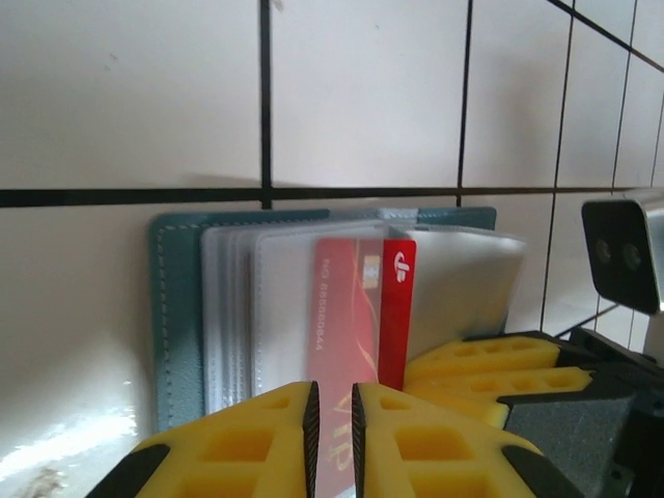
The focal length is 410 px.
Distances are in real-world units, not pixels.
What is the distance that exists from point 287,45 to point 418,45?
61 millimetres

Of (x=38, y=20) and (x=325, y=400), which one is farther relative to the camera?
(x=325, y=400)

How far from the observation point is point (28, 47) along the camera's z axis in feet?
0.277

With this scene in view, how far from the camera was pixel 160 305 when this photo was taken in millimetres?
107

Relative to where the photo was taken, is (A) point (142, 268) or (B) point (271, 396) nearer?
(B) point (271, 396)

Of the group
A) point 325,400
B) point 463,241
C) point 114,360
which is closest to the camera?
point 114,360

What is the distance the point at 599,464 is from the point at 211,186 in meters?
0.143

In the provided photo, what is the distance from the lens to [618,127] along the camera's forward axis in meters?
0.299

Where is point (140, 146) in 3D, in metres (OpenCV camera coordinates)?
(-0.047, -0.026, 0.100)

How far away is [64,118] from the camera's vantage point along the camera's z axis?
90mm

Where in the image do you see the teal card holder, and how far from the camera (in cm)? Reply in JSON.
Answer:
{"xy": [171, 311], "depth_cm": 10.8}

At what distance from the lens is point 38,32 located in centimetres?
8.5

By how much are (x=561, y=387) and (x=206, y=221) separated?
0.123m

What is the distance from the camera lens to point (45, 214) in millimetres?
90

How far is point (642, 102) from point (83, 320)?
405mm

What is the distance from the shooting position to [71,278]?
9.5cm

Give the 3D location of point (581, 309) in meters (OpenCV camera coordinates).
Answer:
(0.186, 0.043, 0.302)

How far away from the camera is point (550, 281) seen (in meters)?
0.261
